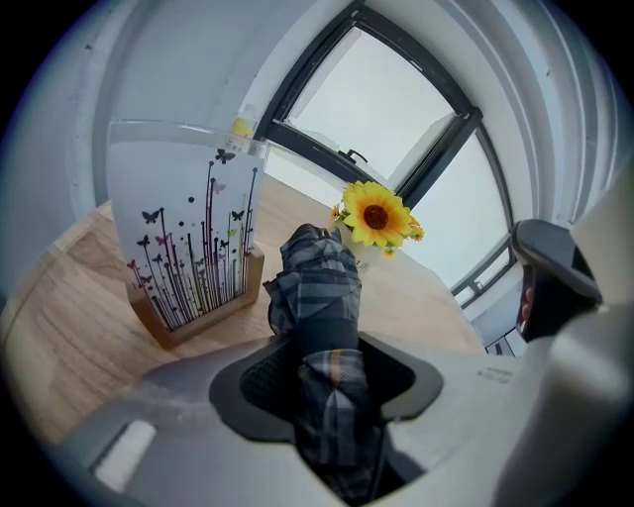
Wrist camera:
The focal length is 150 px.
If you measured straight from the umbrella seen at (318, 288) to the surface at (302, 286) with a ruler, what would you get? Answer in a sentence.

They're about 1.0 cm apart.

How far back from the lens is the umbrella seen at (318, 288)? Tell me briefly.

9.4 cm.

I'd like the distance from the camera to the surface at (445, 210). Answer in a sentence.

I'd estimate 86.5 cm.

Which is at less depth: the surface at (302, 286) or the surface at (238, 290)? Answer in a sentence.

The surface at (302, 286) is nearer.

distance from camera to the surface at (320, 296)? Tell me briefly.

Looks like 9.2 cm.

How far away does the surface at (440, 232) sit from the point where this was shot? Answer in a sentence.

The surface at (440, 232) sits about 98.1 cm away.

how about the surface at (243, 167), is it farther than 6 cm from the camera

Yes.

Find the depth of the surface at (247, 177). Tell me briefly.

Close to 8.6 cm.

